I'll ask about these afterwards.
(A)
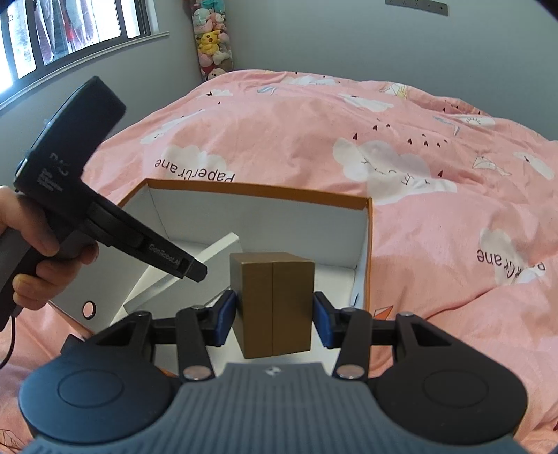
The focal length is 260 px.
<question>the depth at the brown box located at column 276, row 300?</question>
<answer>About 4.6 inches</answer>
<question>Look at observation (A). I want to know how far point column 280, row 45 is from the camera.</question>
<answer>About 55.0 inches</answer>
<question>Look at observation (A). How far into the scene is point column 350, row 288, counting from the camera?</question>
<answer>About 11.4 inches</answer>
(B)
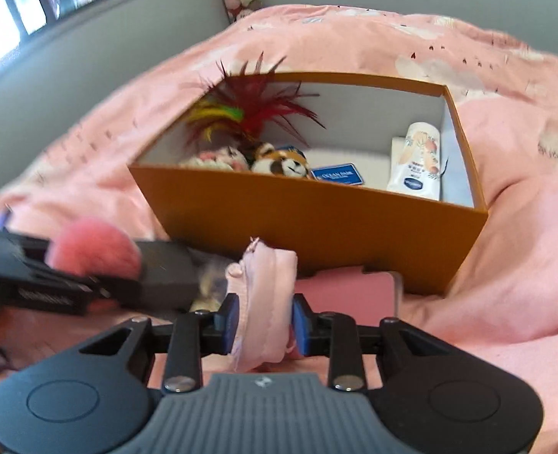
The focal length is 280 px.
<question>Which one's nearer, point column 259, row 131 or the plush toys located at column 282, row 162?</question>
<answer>The plush toys located at column 282, row 162</answer>
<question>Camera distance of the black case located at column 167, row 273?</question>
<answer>About 9.3 inches</answer>
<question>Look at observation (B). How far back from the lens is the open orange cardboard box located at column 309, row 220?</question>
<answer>About 7.9 inches</answer>
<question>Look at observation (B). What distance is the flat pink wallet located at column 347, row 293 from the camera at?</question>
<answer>About 8.2 inches</answer>
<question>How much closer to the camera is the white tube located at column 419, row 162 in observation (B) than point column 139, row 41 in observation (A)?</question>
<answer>31.9 inches</answer>
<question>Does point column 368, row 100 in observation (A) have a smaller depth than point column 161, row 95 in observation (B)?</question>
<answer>No</answer>
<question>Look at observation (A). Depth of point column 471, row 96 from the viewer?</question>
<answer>About 44.2 inches</answer>
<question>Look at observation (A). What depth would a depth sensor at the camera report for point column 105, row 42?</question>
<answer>About 37.4 inches</answer>
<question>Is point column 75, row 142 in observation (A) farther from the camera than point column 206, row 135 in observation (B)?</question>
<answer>No</answer>
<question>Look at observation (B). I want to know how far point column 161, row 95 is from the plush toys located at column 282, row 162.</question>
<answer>About 16.6 inches</answer>
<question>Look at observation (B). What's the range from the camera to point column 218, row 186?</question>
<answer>About 8.2 inches</answer>
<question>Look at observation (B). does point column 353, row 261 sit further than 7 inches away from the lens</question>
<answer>Yes</answer>
